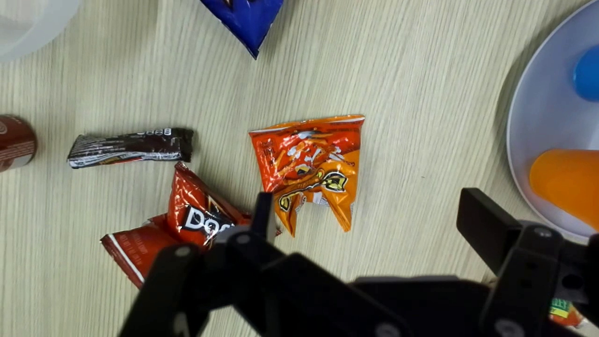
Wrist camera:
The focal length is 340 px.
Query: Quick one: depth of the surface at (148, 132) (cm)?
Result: ~35.1 cm
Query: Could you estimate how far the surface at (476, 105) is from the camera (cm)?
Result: ~36.5 cm
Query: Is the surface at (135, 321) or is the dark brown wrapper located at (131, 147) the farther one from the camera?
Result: the dark brown wrapper located at (131, 147)
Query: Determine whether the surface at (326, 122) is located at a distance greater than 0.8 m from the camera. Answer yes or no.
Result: no
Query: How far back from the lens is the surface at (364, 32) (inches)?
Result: ~13.7 in
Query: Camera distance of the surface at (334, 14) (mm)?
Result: ~345 mm
